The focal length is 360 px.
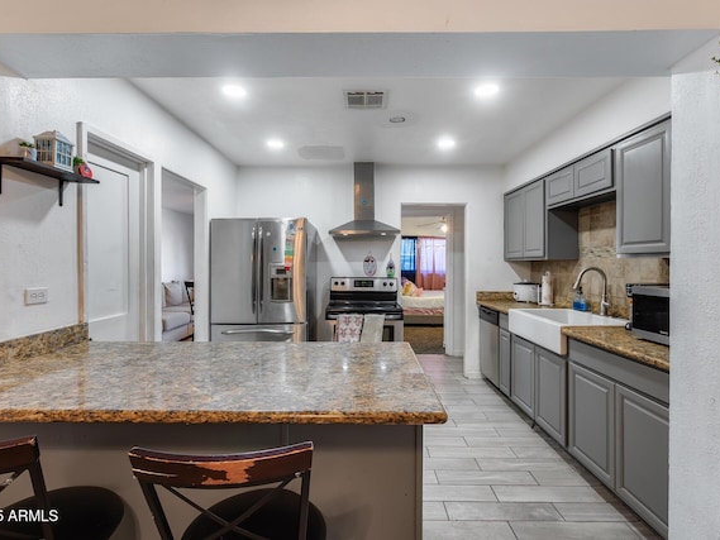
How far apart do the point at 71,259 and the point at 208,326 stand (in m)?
1.85

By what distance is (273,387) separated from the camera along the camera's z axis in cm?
123

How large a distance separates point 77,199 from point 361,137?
2.25 m

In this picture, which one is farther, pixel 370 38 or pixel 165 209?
pixel 165 209

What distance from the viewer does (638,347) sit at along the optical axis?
5.79 ft

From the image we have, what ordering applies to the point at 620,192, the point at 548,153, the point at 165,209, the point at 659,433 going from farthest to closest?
the point at 165,209 > the point at 548,153 > the point at 620,192 > the point at 659,433

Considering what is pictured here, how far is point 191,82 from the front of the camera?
94.6 inches

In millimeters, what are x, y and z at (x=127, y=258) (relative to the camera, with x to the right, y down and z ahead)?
(-1573, -77, 2529)

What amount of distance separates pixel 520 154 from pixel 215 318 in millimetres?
3577

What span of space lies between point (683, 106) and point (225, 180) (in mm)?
3927

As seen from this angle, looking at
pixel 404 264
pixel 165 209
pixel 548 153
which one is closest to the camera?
pixel 548 153

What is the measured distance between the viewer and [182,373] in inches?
54.8

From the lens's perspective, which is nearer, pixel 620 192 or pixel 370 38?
pixel 370 38

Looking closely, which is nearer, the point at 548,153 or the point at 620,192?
the point at 620,192

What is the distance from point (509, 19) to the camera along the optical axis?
1272 millimetres

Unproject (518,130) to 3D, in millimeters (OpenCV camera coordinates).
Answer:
(1424, -1249, 3214)

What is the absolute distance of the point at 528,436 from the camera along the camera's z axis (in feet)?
9.03

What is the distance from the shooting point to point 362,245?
4467 millimetres

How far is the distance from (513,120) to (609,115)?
72 cm

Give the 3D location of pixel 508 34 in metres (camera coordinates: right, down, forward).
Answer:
(0.53, -0.85, 1.29)

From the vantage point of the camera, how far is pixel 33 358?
1.64 meters

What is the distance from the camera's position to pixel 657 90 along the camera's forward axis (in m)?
2.03

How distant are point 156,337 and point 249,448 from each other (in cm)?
188
